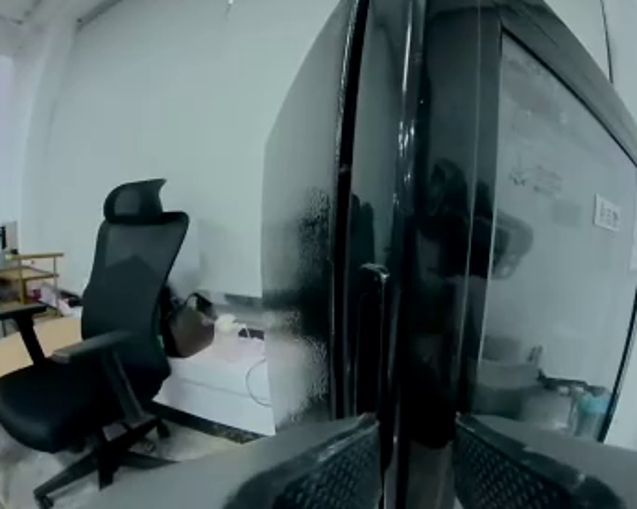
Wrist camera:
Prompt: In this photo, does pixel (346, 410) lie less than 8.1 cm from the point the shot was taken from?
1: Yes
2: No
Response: 2

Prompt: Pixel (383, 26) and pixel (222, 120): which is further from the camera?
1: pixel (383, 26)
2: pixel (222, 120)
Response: 2

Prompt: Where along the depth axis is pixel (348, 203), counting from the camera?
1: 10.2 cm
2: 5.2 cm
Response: 1

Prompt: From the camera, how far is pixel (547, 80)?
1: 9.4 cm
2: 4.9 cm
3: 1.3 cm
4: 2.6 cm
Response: 1

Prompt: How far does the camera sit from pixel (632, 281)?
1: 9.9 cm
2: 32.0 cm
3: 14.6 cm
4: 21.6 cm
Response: 3

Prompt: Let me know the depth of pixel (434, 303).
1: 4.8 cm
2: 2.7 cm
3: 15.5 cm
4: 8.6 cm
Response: 4

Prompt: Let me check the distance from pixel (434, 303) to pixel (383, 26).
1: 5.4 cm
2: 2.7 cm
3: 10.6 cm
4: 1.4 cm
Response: 3

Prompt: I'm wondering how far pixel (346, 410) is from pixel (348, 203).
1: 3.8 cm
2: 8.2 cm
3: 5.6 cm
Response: 2

